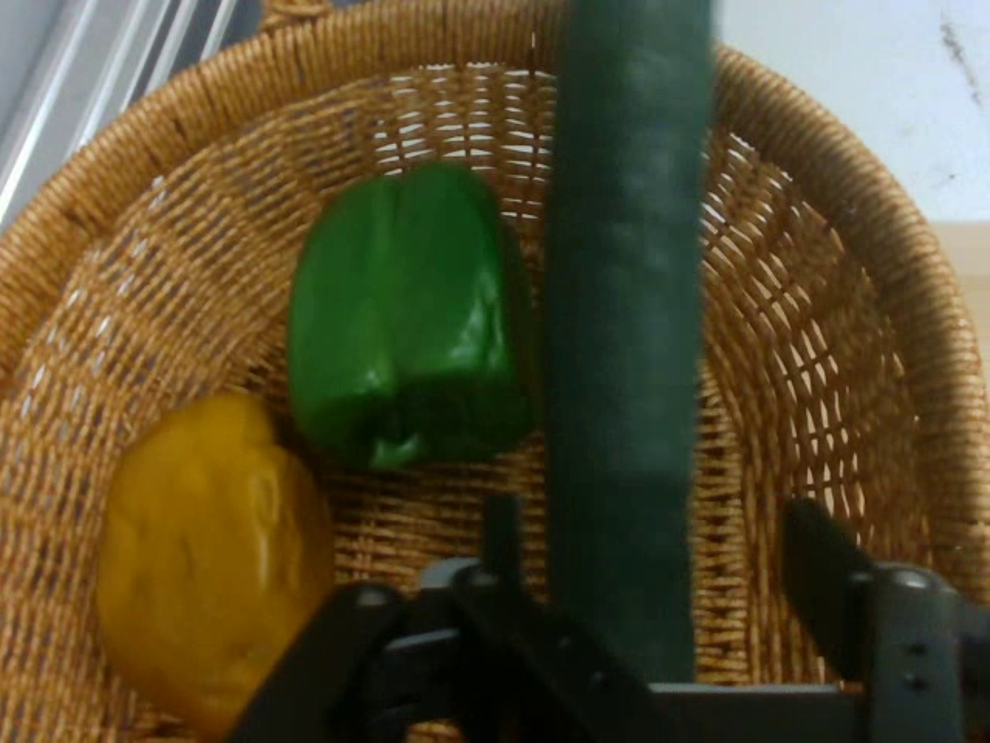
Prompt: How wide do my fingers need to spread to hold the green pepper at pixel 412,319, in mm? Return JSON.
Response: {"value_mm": 66}

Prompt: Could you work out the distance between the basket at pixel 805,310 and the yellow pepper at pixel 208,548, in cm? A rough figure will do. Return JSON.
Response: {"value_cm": 17}

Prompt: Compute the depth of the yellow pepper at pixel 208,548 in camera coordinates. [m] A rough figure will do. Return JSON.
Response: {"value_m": 0.23}

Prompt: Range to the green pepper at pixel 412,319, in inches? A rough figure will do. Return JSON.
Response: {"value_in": 9}

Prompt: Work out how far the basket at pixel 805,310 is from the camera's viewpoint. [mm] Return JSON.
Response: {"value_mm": 256}

